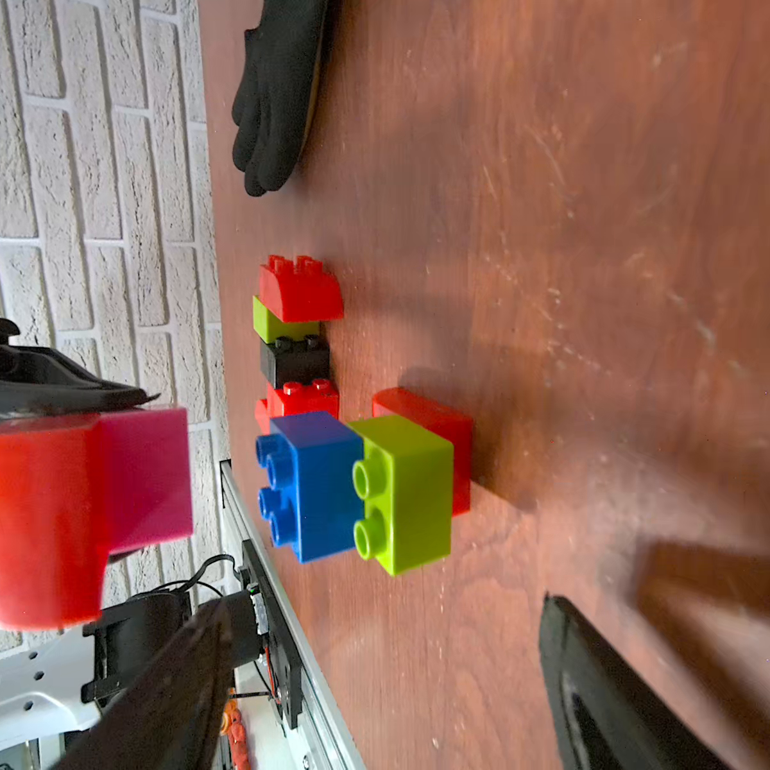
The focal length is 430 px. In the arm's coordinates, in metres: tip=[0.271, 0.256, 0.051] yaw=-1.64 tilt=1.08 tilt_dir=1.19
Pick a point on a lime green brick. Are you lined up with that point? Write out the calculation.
Lime green brick: at (403, 471)
Going straight down, the gripper lands at: (534, 564)
Error right in the picture ≈ -0.017 m
Error up in the picture ≈ 0.025 m
Picture right, in the arm's axes = (cos(yaw), sin(yaw)) = (cos(-1.64), sin(-1.64)) = (-0.069, -0.998)
Picture up, in the arm's axes = (-sin(yaw), cos(yaw)) = (0.998, -0.069)
Move = error right × picture right + error up × picture up = -0.017 × (-0.069, -0.998) + 0.025 × (0.998, -0.069) = (0.026, 0.015) m
Goal = tip + move = (0.271, 0.256) + (0.026, 0.015) = (0.297, 0.271) m
Length of the move = √(0.026² + 0.015²) = 0.030 m
Lined up (within 0.02 m)? 0.030 ≥ 0.02, so no
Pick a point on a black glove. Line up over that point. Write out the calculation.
Black glove: at (275, 100)
Going straight down, the gripper lands at: (534, 564)
Error right in the picture ≈ -0.152 m
Error up in the picture ≈ 0.150 m
Picture right, in the arm's axes = (cos(yaw), sin(yaw)) = (cos(-1.64), sin(-1.64)) = (-0.069, -0.998)
Picture up, in the arm's axes = (-sin(yaw), cos(yaw)) = (0.998, -0.069)
Move = error right × picture right + error up × picture up = -0.152 × (-0.069, -0.998) + 0.150 × (0.998, -0.069) = (0.160, 0.141) m
Goal = tip + move = (0.271, 0.256) + (0.160, 0.141) = (0.431, 0.397) m
Length of the move = √(0.160² + 0.141²) = 0.213 m
Lined up to begin with (within 0.02 m)? 0.213 ≥ 0.02, so no
